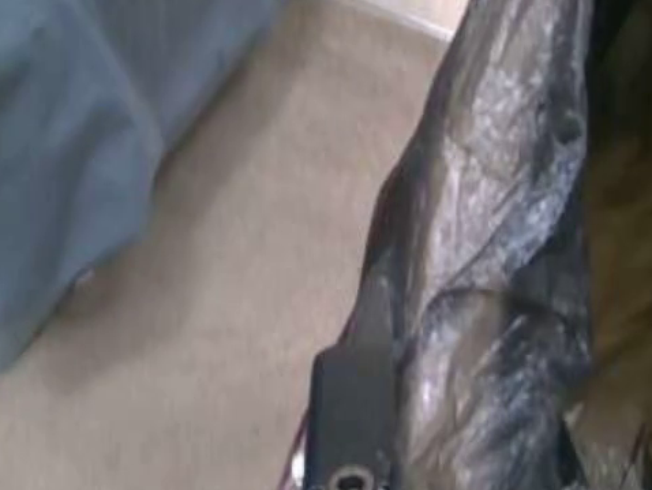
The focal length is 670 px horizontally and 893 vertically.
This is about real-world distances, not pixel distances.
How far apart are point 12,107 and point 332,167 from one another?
472 mm

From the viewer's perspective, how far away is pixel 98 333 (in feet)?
2.075

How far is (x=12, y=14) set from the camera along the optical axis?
0.419 metres

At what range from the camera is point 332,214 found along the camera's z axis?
79.6 centimetres

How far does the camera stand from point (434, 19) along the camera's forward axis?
1100mm

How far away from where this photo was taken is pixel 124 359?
2.037ft

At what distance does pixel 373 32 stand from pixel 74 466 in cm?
71.6

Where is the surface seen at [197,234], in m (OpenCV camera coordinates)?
(-0.139, -0.007, 0.739)

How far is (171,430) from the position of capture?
58.6 centimetres

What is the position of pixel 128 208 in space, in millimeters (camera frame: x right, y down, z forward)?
(-152, -20, 531)

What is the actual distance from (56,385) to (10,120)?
8.94 inches

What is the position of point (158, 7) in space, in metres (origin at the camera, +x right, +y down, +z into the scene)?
(-0.134, -0.142, 0.559)

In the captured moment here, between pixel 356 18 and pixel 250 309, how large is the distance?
21.05 inches

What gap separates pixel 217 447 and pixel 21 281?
195 millimetres

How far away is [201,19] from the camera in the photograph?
64.5 centimetres

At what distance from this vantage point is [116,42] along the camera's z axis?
50.5cm

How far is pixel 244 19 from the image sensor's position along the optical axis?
2.474 feet

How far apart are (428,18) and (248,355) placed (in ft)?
2.045
